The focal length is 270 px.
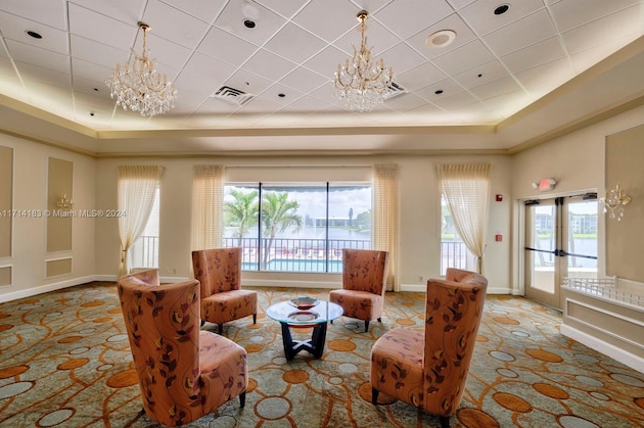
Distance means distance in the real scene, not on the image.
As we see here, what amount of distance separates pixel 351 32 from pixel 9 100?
483 cm

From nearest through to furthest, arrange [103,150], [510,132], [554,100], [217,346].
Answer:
1. [217,346]
2. [554,100]
3. [510,132]
4. [103,150]

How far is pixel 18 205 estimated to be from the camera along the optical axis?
469 cm

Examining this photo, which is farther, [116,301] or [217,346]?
[116,301]

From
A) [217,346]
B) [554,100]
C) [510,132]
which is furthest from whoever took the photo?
[510,132]

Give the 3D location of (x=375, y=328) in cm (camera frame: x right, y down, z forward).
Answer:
(73, 154, 361)

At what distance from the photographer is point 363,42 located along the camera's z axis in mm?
2440

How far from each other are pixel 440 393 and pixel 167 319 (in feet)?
6.02

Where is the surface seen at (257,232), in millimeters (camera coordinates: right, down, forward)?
(-1474, 416, 6082)

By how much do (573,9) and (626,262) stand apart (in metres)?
2.93

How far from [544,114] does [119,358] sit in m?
6.00

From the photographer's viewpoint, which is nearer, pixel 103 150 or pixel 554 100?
pixel 554 100

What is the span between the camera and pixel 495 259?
17.5ft

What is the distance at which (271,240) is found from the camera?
6.37 metres

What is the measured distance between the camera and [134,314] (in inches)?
64.5

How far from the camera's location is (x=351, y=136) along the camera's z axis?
4.74m

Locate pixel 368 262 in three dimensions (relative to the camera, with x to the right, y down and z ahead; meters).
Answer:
(0.69, 0.71, 3.99)

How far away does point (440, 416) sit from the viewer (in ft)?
6.20

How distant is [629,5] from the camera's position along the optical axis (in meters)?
2.14

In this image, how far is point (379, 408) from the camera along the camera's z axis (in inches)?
81.5

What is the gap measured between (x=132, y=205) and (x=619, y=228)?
324 inches

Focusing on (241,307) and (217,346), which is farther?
(241,307)

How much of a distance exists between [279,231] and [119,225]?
3.49 meters
